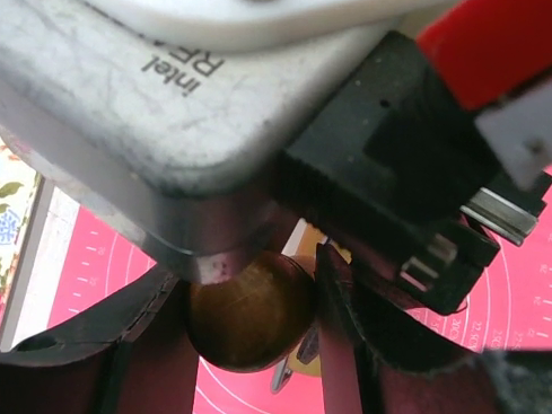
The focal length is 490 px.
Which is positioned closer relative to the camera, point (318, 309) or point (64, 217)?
point (318, 309)

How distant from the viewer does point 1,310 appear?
0.301 m

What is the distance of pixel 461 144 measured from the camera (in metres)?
0.043

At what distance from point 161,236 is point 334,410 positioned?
55 mm

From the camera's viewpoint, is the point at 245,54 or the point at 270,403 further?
the point at 270,403

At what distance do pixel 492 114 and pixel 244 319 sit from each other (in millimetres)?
80

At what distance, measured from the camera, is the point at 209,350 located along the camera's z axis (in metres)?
0.110

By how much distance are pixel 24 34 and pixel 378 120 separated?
0.034 metres

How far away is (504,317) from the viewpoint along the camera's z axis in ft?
0.945

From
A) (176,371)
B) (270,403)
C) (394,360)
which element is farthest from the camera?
(270,403)

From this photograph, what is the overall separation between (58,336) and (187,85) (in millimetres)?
52

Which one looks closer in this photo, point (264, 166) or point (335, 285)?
point (264, 166)

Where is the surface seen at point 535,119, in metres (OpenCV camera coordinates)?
(0.021, -0.007, 0.039)

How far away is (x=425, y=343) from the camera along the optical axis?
0.242 feet

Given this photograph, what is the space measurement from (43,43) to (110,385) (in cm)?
4.2

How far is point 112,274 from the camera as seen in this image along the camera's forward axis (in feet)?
0.988

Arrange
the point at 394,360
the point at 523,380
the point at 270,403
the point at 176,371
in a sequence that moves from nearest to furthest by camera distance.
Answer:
the point at 523,380
the point at 394,360
the point at 176,371
the point at 270,403

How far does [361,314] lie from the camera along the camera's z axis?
0.289 ft

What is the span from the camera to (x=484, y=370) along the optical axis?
32 mm

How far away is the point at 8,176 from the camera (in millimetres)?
307

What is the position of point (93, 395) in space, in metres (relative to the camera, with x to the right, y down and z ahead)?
(-0.021, 0.022, 0.057)

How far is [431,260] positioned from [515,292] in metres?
0.280

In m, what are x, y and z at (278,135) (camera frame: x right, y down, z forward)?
(0.000, -0.006, 0.043)
